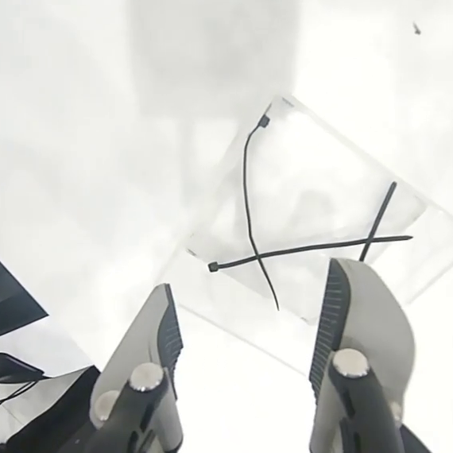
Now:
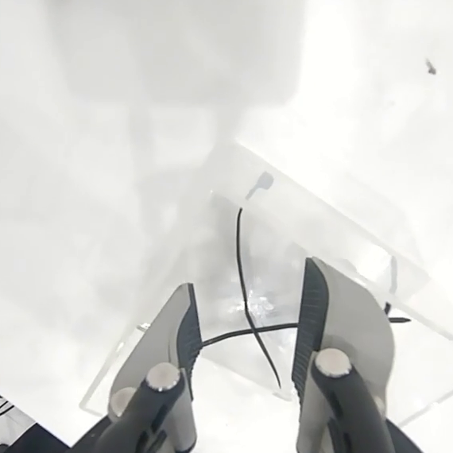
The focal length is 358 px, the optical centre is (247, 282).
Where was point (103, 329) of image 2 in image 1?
[146, 251]
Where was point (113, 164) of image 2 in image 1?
[173, 101]
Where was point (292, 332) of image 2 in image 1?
[304, 257]
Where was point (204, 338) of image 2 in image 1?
[230, 262]
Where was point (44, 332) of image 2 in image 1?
[96, 253]
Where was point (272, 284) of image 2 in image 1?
[290, 211]
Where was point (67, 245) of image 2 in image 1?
[128, 172]
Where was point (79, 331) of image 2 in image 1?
[125, 253]
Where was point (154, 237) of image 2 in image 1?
[198, 165]
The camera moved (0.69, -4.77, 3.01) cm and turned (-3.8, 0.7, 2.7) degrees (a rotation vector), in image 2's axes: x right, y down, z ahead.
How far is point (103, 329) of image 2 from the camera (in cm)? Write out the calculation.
Same point in image 1: (146, 251)
Lens distortion: small
Corrected for the turn = (146, 251) rotated by (3.8, -0.7, -2.7) degrees = (139, 232)
Shift in y = 232 − 329 = -97 px
Pixels from centre = 232 − 282 = -50 px
Depth = (focal length × move down − pixels from centre × move ahead) / shift = (358 × (-4.77) − (-50) × 3.01) / (-97) = (-1707.66 − (-150.5)) / (-97) = -1557.16 / (-97) = 16.1 cm
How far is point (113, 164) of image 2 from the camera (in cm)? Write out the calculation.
Same point in image 1: (173, 101)
Lens distortion: small
Corrected for the turn = (173, 101) rotated by (3.8, -0.7, -2.7) degrees = (156, 74)
Shift in y = 74 − 164 = -90 px
Pixels from centre = 74 − 282 = -208 px
Depth = (focal length × move down − pixels from centre × move ahead) / shift = (358 × (-4.77) − (-208) × 3.01) / (-90) = (-1707.66 − (-626.08)) / (-90) = -1081.58 / (-90) = 12.0 cm
